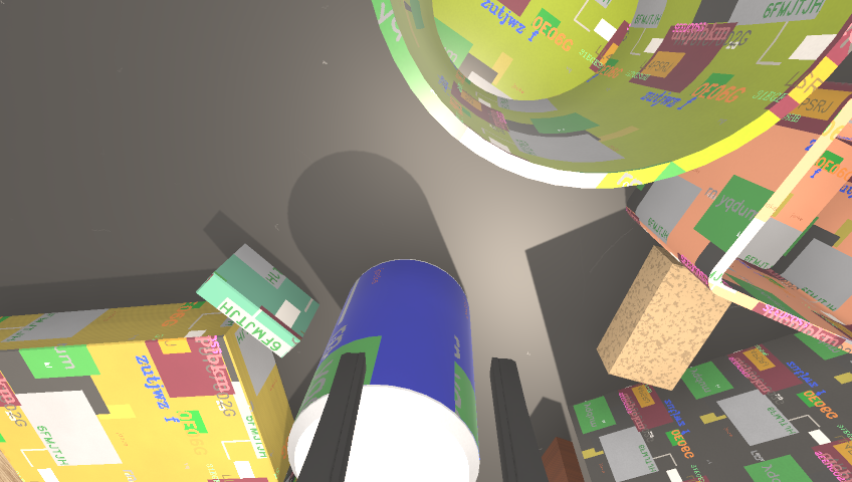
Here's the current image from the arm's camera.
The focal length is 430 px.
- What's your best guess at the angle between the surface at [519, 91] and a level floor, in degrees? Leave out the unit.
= 0
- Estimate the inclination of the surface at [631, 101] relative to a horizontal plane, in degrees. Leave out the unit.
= 87
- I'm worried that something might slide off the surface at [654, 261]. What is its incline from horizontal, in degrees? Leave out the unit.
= 90
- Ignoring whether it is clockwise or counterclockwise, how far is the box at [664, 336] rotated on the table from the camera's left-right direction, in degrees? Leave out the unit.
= 74
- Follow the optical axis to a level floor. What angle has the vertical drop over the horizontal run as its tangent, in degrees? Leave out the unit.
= 66
